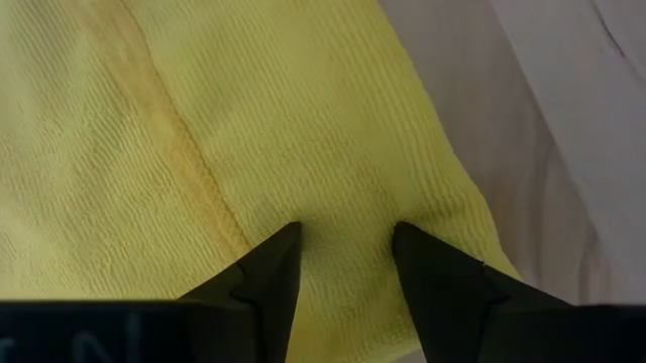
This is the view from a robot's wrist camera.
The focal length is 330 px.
How far away does point column 311, row 85 sit from the point where this was shot?
10.8 centimeters.
Need depth of point column 188, row 79 from the camera.
Looks like 11.5 centimeters.
Report the depth value at point column 200, row 259.
Somewhere near 12.1 centimeters.
Depth of point column 448, row 172 from the viewer?
Depth: 10.2 centimeters.
Report the point-to-point distance between point column 448, row 172 and point column 200, row 259.
Looks like 9.3 centimeters.
How far back from the lens is point column 77, row 130?
Approximately 12.2 centimeters.
Point column 49, row 68 is how far from the camera?
About 12.2 centimeters.
If I drew a straight line from point column 188, row 79 to point column 311, row 85, how long would it be?
I get 4.5 centimeters.
